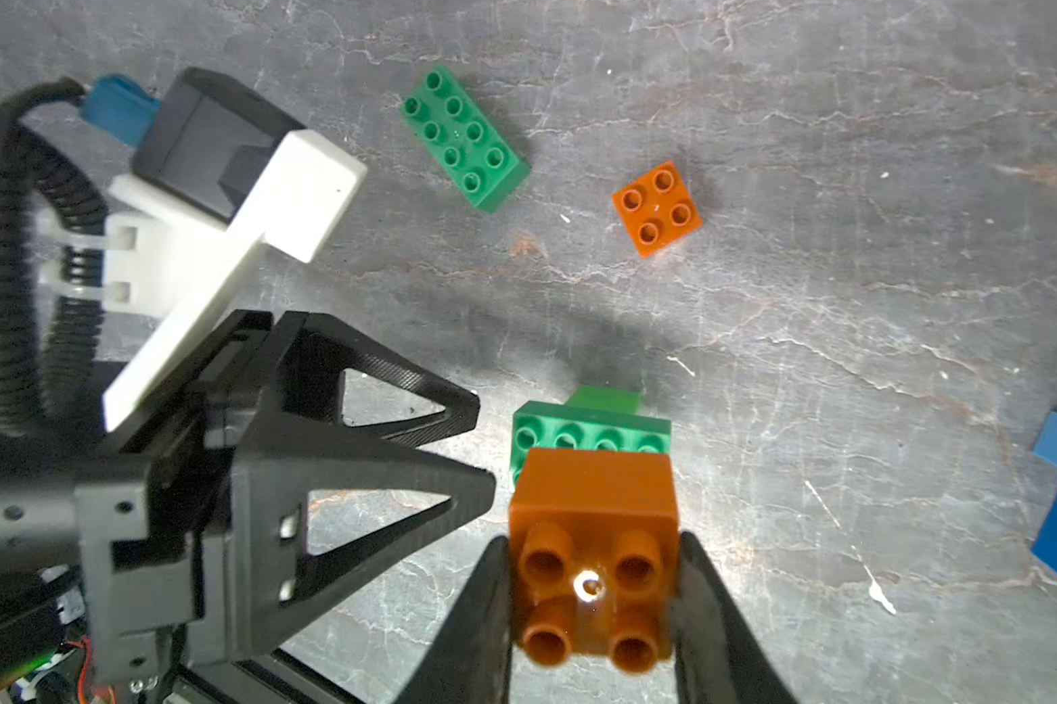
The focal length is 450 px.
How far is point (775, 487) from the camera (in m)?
0.220
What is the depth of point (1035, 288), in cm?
19.7
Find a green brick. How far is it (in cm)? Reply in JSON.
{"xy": [450, 124], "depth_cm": 22.7}
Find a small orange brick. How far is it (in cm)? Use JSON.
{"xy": [653, 203], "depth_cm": 20.7}
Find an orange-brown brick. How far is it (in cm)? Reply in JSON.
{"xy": [594, 505], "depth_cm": 8.4}
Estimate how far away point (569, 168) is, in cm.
23.4
